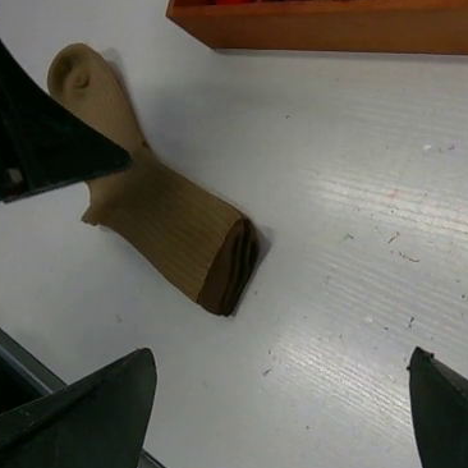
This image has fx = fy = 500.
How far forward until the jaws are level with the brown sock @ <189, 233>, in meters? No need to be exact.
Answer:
Around 0.20 m
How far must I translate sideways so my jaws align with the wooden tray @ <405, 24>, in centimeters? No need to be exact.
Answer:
Right: 6 cm
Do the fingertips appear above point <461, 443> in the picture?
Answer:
Yes
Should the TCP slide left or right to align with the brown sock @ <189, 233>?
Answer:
Left
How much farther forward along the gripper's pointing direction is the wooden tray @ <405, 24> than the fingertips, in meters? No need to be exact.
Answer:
Around 0.22 m
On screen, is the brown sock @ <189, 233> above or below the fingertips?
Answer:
Above
